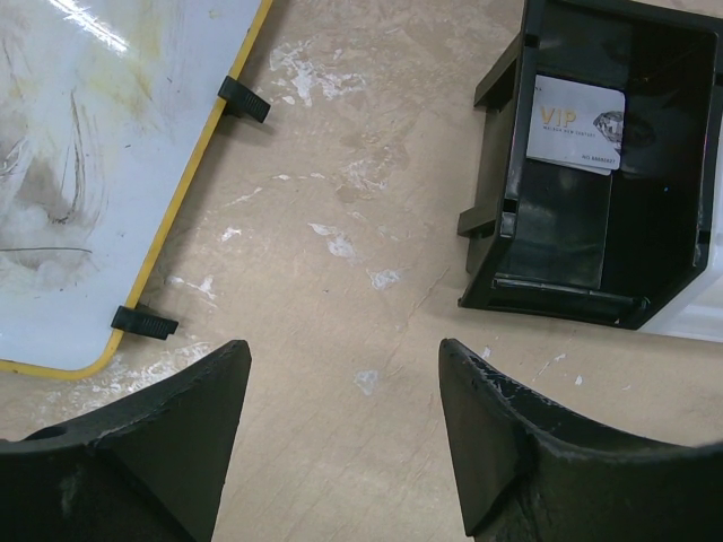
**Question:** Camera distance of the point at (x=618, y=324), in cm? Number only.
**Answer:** 28.1

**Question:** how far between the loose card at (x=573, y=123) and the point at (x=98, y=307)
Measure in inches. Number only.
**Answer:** 12.9

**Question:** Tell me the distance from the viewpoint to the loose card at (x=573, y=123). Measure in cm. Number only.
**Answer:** 30.6

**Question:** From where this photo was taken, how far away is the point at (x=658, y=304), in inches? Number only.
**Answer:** 10.4

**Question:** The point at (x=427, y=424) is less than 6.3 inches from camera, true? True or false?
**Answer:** False

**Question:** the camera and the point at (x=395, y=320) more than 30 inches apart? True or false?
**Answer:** False

